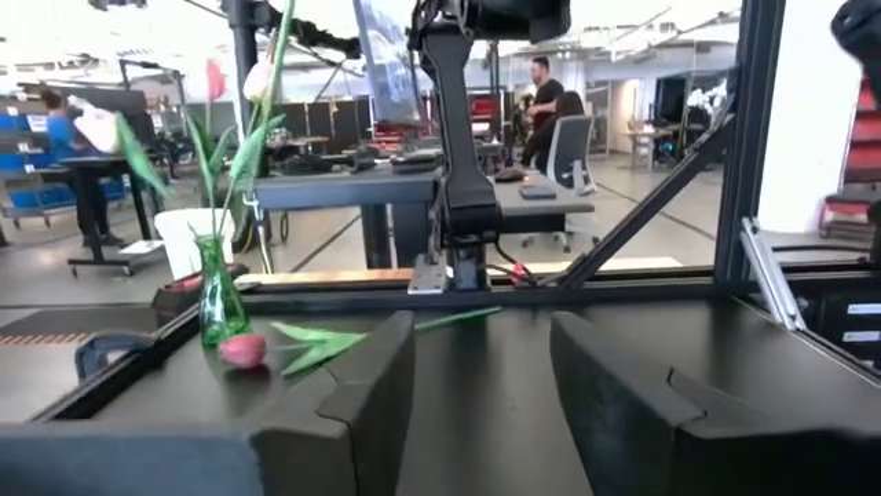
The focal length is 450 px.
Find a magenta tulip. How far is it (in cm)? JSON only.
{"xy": [242, 349], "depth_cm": 46.8}
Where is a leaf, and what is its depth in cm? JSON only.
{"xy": [132, 150], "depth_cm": 46.1}
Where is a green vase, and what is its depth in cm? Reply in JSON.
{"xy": [225, 323], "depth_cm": 53.6}
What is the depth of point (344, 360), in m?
0.078
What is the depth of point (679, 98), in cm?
434.6
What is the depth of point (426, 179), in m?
0.934
